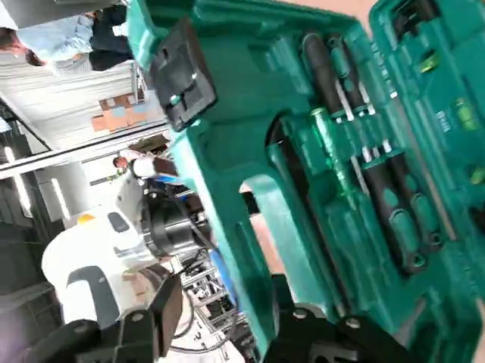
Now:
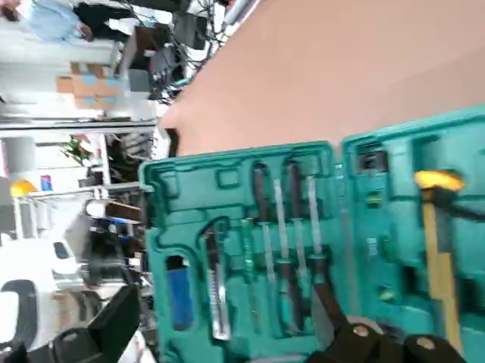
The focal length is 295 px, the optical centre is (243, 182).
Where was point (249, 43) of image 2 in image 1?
out of view
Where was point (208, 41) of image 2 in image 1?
hidden
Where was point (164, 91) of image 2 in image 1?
hidden
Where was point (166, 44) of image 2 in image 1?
hidden
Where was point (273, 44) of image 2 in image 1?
out of view
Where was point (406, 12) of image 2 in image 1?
out of view
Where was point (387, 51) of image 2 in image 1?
out of view
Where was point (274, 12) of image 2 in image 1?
out of view
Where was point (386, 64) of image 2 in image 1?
out of view
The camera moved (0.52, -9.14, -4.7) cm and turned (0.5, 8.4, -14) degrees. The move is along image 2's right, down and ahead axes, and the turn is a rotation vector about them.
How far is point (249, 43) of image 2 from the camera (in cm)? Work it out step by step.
Match in image 1: out of view, so can't triangulate
Estimated depth ≈ 59.2 cm
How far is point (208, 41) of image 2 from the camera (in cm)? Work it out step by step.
Match in image 1: hidden, so can't triangulate
Estimated depth ≈ 75.9 cm
